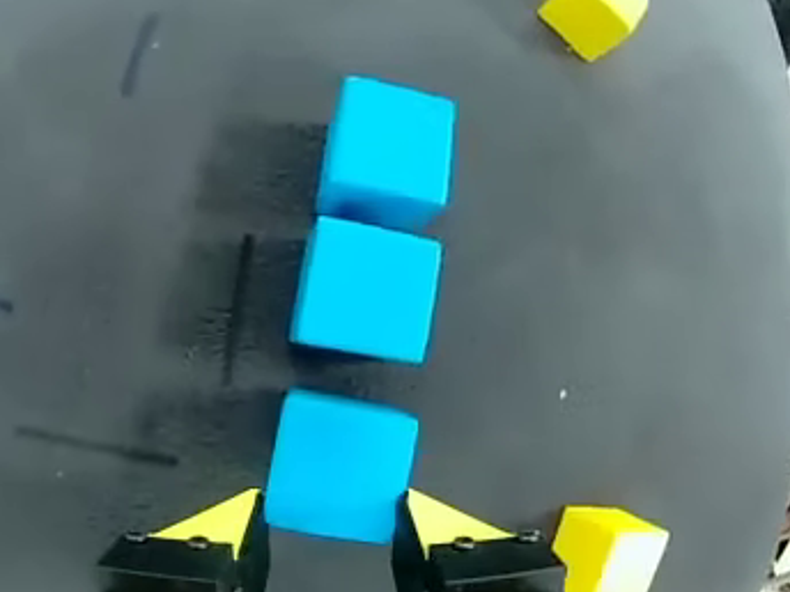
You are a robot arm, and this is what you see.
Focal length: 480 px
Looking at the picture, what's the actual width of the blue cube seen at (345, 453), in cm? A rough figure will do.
Something like 3 cm.

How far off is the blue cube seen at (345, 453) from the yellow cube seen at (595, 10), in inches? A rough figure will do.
That's roughly 7 in.

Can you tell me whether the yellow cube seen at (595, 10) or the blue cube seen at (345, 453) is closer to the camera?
The blue cube, by the look of it.

